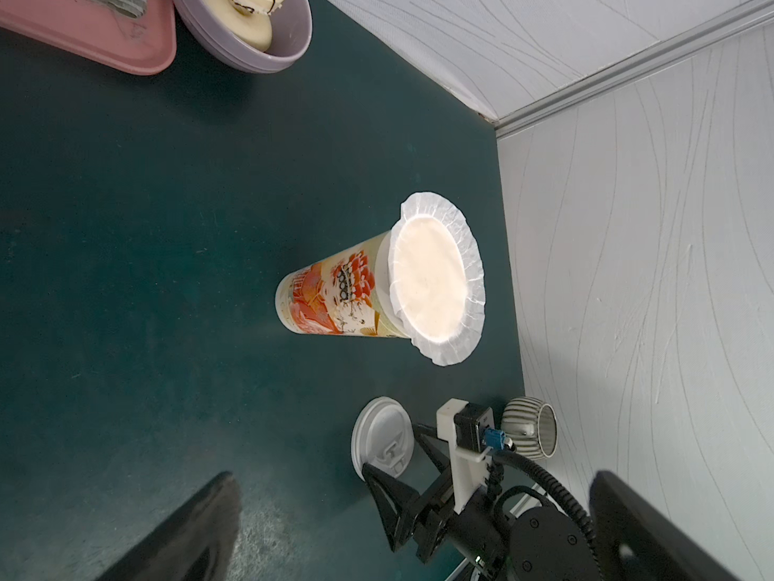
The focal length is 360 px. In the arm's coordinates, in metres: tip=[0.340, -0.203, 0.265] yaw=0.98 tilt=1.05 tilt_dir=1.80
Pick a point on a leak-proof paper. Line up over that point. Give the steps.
Leak-proof paper: at (470, 247)
Going straight down, the gripper lands at: (145, 426)
Error right in the picture: about 0.148 m
Error up in the picture: about 0.124 m
Picture right, in the arm's axes = (cos(yaw), sin(yaw)) = (cos(0.98), sin(0.98)) = (0.557, 0.830)
Picture up, in the arm's axes = (-sin(yaw), cos(yaw)) = (-0.830, 0.557)
Move = error right * picture right + error up * picture up = 0.148 * (0.557, 0.830) + 0.124 * (-0.830, 0.557) = (-0.020, 0.192) m
Target = tip + move = (0.340, -0.203) + (-0.020, 0.192) = (0.320, -0.011) m
Distance to move = sqrt((-0.020)^2 + 0.192^2) = 0.193 m
Already lined up (within 0.02 m)? 0.193 >= 0.02, so no
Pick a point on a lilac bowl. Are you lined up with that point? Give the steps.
Lilac bowl: at (270, 61)
Going straight down, the gripper lands at: (145, 426)
Error right in the picture: about 0.032 m
Error up in the picture: about 0.271 m
Picture right, in the arm's axes = (cos(yaw), sin(yaw)) = (cos(0.98), sin(0.98)) = (0.557, 0.830)
Picture up, in the arm's axes = (-sin(yaw), cos(yaw)) = (-0.830, 0.557)
Move = error right * picture right + error up * picture up = 0.032 * (0.557, 0.830) + 0.271 * (-0.830, 0.557) = (-0.207, 0.178) m
Target = tip + move = (0.340, -0.203) + (-0.207, 0.178) = (0.133, -0.025) m
Distance to move = sqrt((-0.207)^2 + 0.178^2) = 0.273 m
Lined up (within 0.02 m)? 0.273 >= 0.02, so no
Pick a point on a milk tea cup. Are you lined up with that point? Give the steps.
Milk tea cup: at (336, 300)
Going straight down, the gripper lands at: (145, 426)
Error right in the picture: about 0.085 m
Error up in the picture: about 0.086 m
Picture right, in the arm's axes = (cos(yaw), sin(yaw)) = (cos(0.98), sin(0.98)) = (0.557, 0.830)
Picture up, in the arm's axes = (-sin(yaw), cos(yaw)) = (-0.830, 0.557)
Move = error right * picture right + error up * picture up = 0.085 * (0.557, 0.830) + 0.086 * (-0.830, 0.557) = (-0.024, 0.118) m
Target = tip + move = (0.340, -0.203) + (-0.024, 0.118) = (0.316, -0.085) m
Distance to move = sqrt((-0.024)^2 + 0.118^2) = 0.120 m
Lined up (within 0.02 m)? 0.120 >= 0.02, so no
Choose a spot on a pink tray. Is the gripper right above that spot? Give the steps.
Pink tray: at (132, 49)
Going straight down, the gripper lands at: (145, 426)
Error right in the picture: about -0.047 m
Error up in the picture: about 0.256 m
Picture right, in the arm's axes = (cos(yaw), sin(yaw)) = (cos(0.98), sin(0.98)) = (0.557, 0.830)
Picture up, in the arm's axes = (-sin(yaw), cos(yaw)) = (-0.830, 0.557)
Move = error right * picture right + error up * picture up = -0.047 * (0.557, 0.830) + 0.256 * (-0.830, 0.557) = (-0.239, 0.104) m
Target = tip + move = (0.340, -0.203) + (-0.239, 0.104) = (0.101, -0.099) m
Distance to move = sqrt((-0.239)^2 + 0.104^2) = 0.261 m
Lined up (within 0.02 m)? 0.261 >= 0.02, so no
